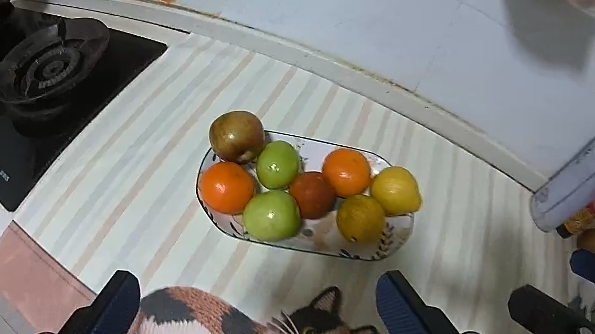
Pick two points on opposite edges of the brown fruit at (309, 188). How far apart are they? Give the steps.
True span ≈ 5.5 cm
Endpoints: (301, 173), (324, 214)
Apparent span = √((324 - 301)² + (214 - 173)²) = 47 px
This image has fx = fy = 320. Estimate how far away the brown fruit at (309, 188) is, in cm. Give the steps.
Distance from the camera = focal length · true span / apparent span = 320 · 5.5 / 47 = 37.4 cm
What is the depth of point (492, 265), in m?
0.382
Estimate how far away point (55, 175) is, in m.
0.406
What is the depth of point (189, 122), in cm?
46.8
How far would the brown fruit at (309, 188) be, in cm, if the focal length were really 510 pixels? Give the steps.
Distance from the camera = focal length · true span / apparent span = 510 · 5.5 / 47 = 59.7 cm
